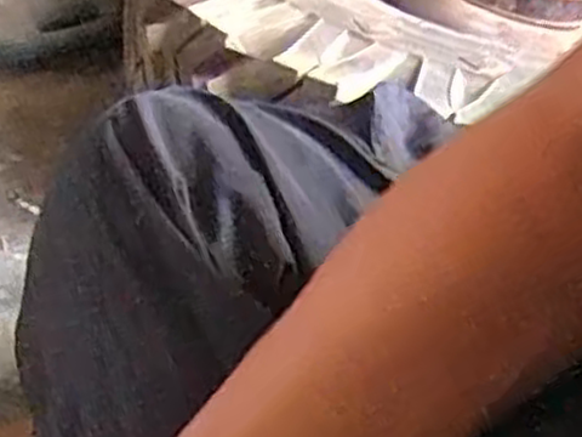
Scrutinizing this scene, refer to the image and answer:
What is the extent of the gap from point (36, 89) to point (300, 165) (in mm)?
621

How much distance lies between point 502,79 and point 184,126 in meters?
0.242

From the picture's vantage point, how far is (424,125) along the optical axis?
486 millimetres

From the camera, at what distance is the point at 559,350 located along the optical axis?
12.92 inches

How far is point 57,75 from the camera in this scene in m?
0.998

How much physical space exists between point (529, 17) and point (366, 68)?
0.823 ft

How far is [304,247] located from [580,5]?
19.30 inches

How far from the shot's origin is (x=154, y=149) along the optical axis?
16.73 inches

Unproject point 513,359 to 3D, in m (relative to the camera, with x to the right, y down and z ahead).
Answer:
(0.079, 0.051, 0.326)

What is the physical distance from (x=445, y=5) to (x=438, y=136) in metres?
0.340

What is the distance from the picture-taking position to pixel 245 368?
340mm

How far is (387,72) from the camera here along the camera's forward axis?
0.600 metres

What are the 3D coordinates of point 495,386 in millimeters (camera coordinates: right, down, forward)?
(73, 61, 329)

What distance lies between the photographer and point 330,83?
1.931 ft

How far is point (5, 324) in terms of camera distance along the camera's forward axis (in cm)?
67.0

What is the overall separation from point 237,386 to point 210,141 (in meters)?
0.137

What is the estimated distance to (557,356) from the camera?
33.0cm

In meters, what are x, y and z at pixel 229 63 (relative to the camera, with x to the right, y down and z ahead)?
(-0.043, -0.109, 0.652)
